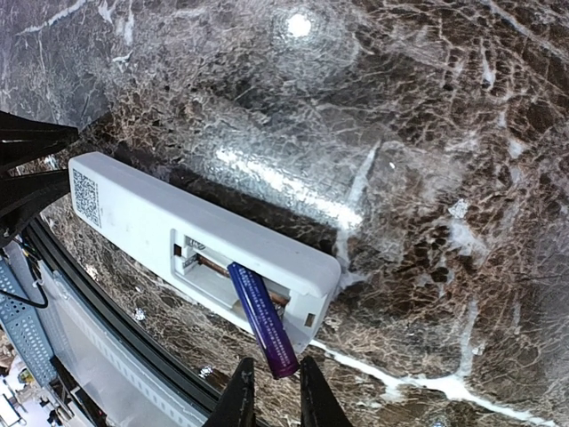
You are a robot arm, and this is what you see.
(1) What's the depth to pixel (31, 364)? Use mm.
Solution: Approximately 478 mm.
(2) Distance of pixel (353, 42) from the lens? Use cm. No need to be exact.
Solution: Approximately 8 cm.
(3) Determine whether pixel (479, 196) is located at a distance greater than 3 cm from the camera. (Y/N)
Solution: Y.
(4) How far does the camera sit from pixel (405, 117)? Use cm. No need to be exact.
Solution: Approximately 8 cm.
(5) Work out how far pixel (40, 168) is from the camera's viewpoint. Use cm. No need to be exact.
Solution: Approximately 22 cm.
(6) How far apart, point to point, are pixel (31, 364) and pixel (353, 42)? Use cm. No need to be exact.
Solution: Approximately 81 cm.
